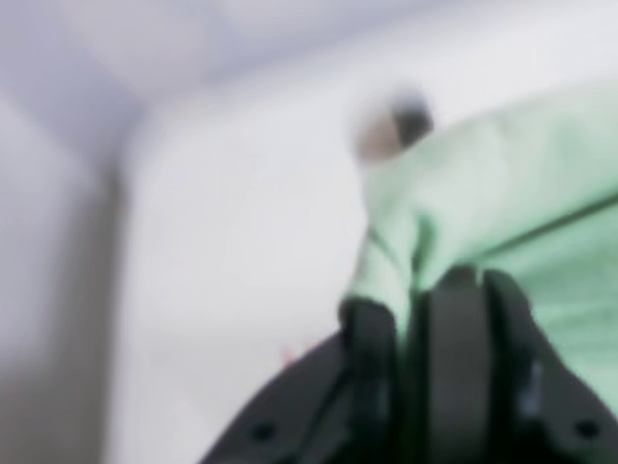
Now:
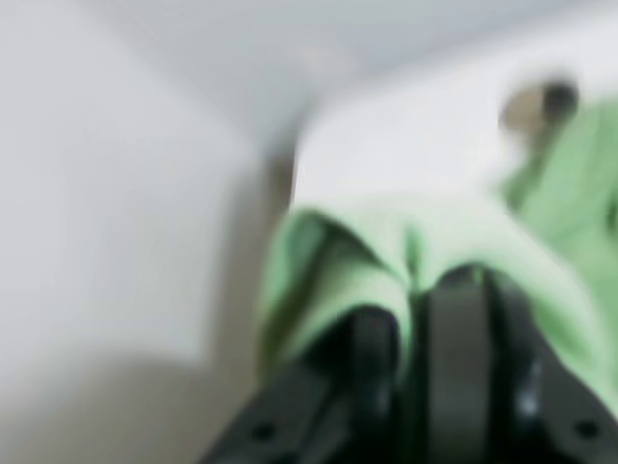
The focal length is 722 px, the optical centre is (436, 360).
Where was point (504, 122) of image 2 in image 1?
[350, 146]
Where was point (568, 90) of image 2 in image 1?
[421, 110]
